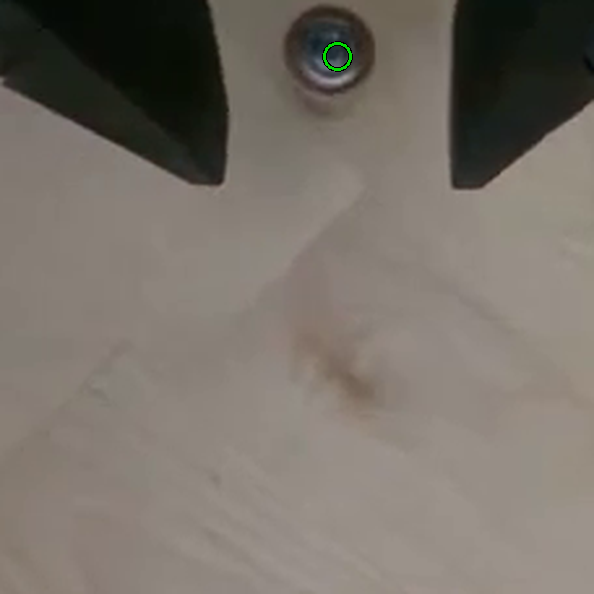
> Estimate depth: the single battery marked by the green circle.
13.2 centimeters
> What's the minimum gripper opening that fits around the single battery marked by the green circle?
1.4 centimeters
